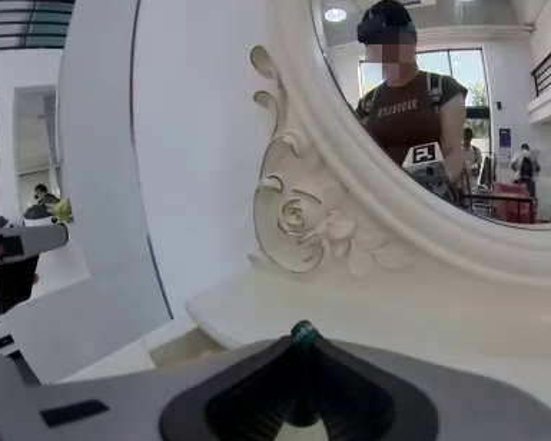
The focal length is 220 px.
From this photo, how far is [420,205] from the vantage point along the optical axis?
16.9 centimetres

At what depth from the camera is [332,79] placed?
0.674ft

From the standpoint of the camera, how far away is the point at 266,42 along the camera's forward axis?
0.757 ft

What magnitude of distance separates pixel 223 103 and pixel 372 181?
1.108ft

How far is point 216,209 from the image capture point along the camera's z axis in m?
0.471

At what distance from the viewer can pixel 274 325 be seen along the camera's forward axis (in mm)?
208

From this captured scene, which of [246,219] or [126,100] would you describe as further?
[126,100]

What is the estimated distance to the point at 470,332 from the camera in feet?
0.466

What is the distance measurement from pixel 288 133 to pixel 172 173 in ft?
1.444

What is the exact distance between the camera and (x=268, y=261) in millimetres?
320

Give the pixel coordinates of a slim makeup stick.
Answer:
[304,337]

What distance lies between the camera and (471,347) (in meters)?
0.126

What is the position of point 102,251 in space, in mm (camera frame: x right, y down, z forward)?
(-602, 98, 650)

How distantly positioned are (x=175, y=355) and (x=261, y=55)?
389 millimetres

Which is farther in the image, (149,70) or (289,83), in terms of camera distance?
(149,70)

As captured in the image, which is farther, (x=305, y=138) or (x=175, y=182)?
(x=175, y=182)

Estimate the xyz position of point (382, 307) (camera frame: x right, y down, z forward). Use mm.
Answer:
(121, 99, 215)

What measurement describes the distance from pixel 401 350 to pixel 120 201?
2.889ft
